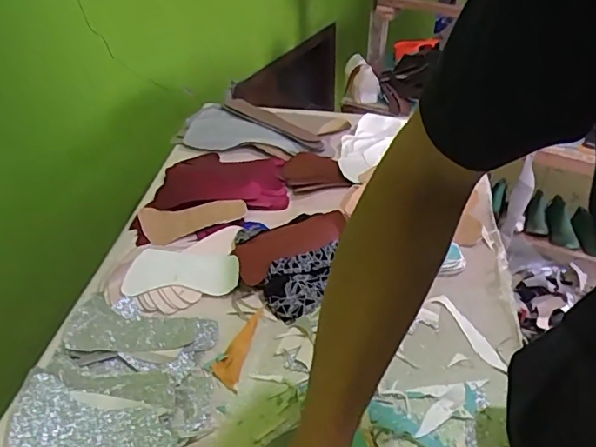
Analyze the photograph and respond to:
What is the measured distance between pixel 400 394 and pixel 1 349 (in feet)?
3.30

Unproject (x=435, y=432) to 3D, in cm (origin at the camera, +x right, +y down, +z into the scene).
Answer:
(15.4, 23.4, 57.3)

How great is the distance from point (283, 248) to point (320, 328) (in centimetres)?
36.6

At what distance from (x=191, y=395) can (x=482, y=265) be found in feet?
1.53

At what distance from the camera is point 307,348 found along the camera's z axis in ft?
2.19

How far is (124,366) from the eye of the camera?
63.8cm

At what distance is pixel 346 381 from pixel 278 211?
52.2cm

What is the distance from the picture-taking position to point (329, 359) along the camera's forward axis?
1.313ft

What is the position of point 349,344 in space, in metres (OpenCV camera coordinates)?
(0.040, 0.094, 0.400)

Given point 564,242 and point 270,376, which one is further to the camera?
point 564,242

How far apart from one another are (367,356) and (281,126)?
2.255 feet

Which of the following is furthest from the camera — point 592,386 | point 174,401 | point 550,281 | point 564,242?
point 550,281

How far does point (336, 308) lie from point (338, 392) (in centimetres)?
6.4

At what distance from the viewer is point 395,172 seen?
1.299 feet

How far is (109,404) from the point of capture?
0.58 m

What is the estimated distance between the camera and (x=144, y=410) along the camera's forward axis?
57.2 centimetres

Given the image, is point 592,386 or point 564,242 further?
point 564,242

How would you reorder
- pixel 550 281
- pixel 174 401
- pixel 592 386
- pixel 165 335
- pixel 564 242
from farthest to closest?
pixel 550 281 > pixel 564 242 > pixel 165 335 > pixel 174 401 > pixel 592 386

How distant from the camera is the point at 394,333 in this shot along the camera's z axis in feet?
1.33

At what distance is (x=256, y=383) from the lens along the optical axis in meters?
0.63

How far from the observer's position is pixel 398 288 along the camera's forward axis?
15.85 inches

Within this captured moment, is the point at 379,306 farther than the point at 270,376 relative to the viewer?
No

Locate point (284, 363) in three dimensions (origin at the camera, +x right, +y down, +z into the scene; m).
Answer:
(-0.017, 0.176, 0.653)
